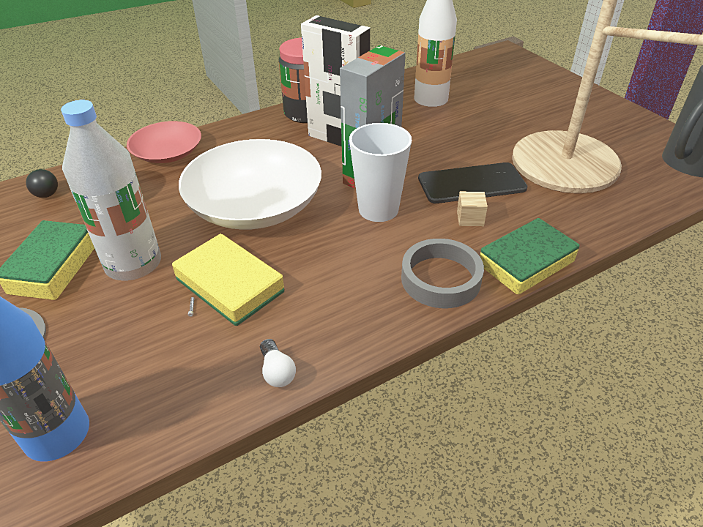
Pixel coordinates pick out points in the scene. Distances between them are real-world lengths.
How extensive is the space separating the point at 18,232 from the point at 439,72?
677 mm

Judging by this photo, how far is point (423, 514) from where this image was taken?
50.38 inches

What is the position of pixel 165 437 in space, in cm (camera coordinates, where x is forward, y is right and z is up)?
(54.7, -17.4, -16.3)

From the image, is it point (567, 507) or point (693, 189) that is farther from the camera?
point (567, 507)

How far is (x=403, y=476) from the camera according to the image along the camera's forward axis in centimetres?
134.6

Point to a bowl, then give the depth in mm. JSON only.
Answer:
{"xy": [164, 141], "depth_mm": 927}

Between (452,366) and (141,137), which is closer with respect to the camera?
(141,137)

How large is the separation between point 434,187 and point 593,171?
0.231 metres

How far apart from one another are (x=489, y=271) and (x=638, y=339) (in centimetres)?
115.0

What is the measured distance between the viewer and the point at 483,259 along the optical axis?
70.0 centimetres

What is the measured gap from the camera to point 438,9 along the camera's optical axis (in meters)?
0.907

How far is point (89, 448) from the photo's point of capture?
1.769ft

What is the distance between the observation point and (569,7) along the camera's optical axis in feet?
11.547

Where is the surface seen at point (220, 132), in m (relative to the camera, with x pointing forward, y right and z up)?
(0.955, -0.214, 0.215)

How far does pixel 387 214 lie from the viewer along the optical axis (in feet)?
2.532

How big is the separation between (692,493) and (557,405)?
335mm

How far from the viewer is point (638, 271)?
183.6cm

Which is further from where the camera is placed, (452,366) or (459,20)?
(459,20)
